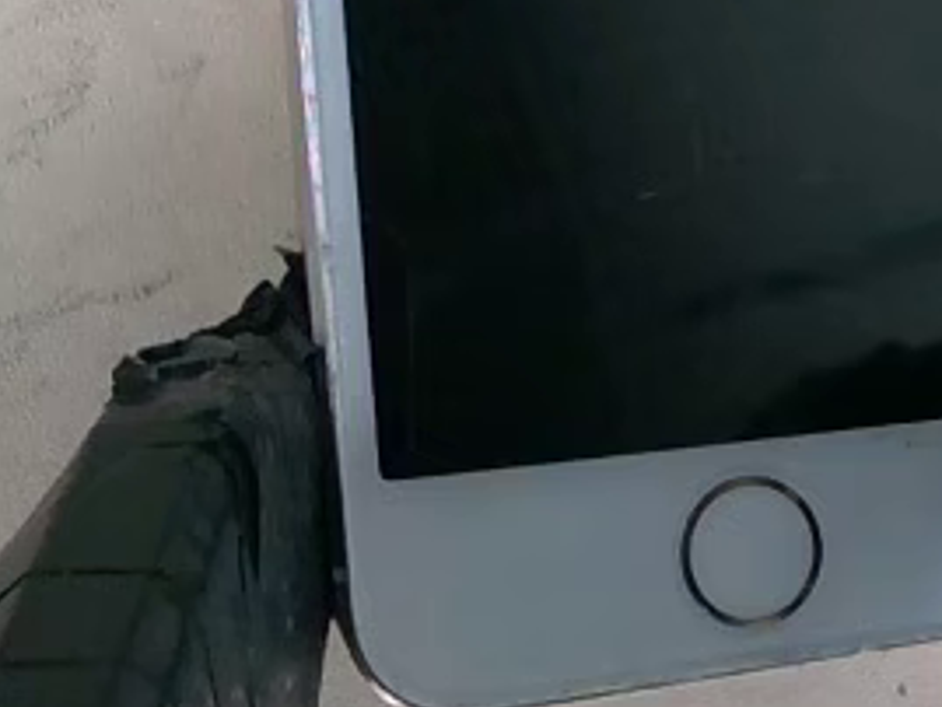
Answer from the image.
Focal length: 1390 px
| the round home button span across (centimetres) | 1.0 |
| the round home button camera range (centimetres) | 9.6 |
